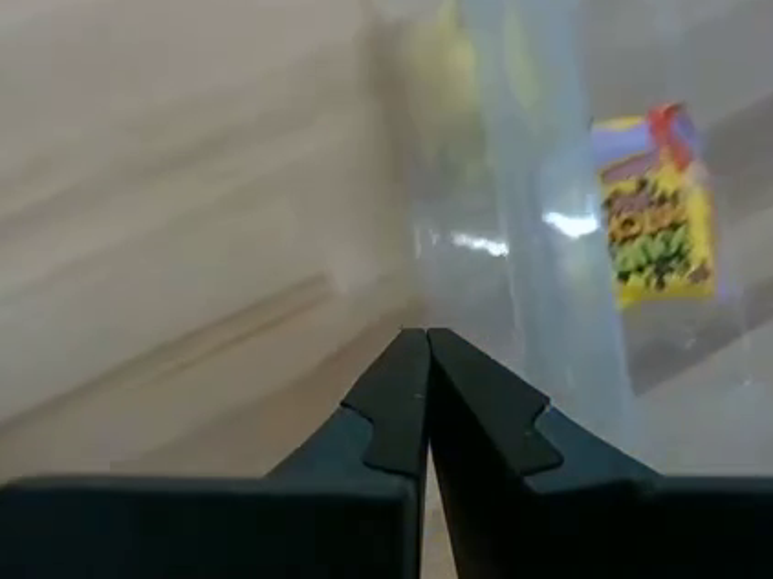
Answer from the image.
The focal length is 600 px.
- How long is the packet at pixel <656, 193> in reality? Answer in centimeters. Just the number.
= 7.8
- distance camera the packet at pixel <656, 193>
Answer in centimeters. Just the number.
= 25.0
